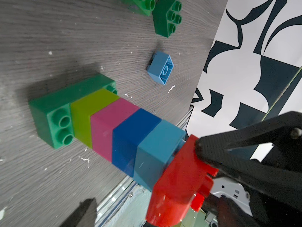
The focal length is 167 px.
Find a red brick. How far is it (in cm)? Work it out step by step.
Position in the image: (178, 185)
Edge pixels: (157, 226), (201, 161)
Apparent size = sqrt((201 - 157)**2 + (226 - 161)**2) = 78 px
Real size ~ 4.2 cm
Depth = focal length * real size / apparent size = 167 * 4.2 / 78 = 9.0 cm
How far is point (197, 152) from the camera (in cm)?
9.8
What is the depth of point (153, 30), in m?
0.21
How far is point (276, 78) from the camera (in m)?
0.57
